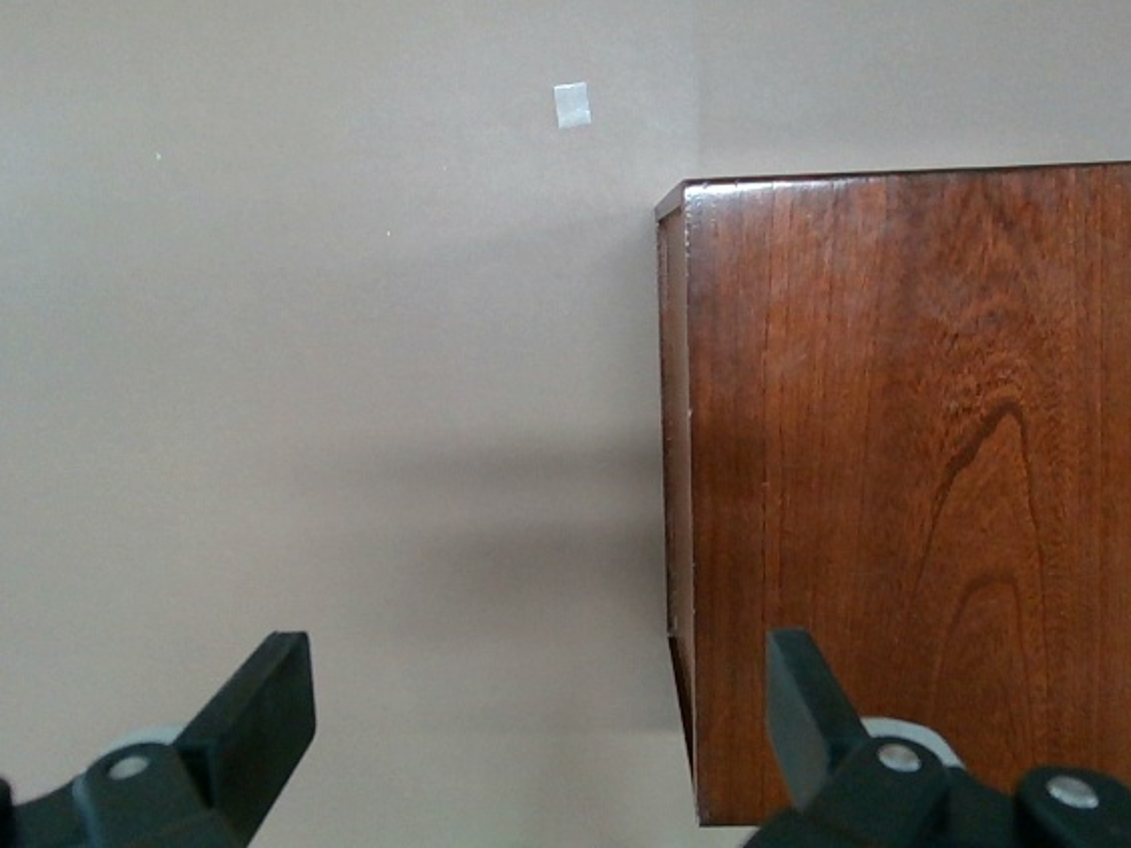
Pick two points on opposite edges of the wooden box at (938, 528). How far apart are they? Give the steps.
Real span ≈ 28.9 cm
Edge pixels: (930, 171), (943, 731)
Apparent span = √((943 − 930)² + (731 − 171)²) = 560 px
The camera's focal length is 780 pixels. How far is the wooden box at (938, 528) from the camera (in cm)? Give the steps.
Depth = focal length × real span ÷ apparent span = 780 × 28.9 ÷ 560 = 40.3 cm
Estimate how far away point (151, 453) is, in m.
0.616
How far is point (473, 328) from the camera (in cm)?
59.4
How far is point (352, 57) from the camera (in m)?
0.565
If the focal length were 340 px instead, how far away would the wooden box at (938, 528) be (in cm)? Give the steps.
Depth = focal length × real span ÷ apparent span = 340 × 28.9 ÷ 560 = 17.5 cm
